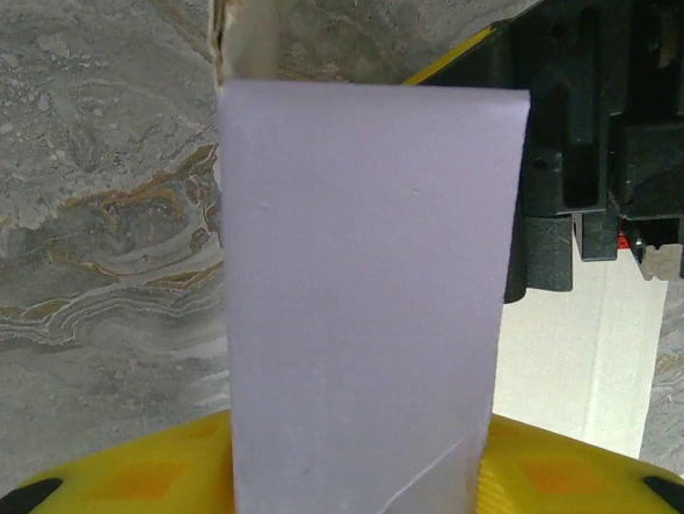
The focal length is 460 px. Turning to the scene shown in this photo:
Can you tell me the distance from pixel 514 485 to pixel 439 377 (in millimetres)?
17

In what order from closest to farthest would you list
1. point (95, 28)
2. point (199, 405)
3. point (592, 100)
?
point (592, 100) < point (95, 28) < point (199, 405)

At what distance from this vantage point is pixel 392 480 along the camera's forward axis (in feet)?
0.220

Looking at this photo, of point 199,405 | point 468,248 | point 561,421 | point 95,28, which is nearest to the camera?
point 468,248

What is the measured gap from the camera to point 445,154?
57 mm

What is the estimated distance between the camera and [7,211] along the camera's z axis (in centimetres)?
16.9

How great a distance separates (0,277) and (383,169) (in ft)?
0.590

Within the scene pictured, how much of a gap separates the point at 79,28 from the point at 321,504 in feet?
0.594

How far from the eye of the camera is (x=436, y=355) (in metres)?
0.063

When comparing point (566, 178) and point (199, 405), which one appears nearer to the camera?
point (566, 178)

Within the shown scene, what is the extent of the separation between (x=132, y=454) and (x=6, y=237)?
0.143 metres

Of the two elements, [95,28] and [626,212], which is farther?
[95,28]

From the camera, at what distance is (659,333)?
0.857 ft

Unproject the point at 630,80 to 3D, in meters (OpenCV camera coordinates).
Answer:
(0.059, -0.036, 0.092)

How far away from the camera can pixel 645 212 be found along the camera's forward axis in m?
0.093

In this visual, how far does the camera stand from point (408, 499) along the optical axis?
6.8cm

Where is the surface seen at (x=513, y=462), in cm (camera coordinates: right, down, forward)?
(2.5, 3.0, 6.7)

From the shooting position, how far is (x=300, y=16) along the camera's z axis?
18.4 centimetres

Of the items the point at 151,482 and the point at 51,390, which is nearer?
the point at 151,482

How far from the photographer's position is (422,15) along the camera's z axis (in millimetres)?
197

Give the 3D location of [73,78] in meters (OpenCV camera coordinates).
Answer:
(-0.099, -0.066, 0.168)

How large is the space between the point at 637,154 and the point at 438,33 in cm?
13.6

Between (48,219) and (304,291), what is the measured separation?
0.519 ft
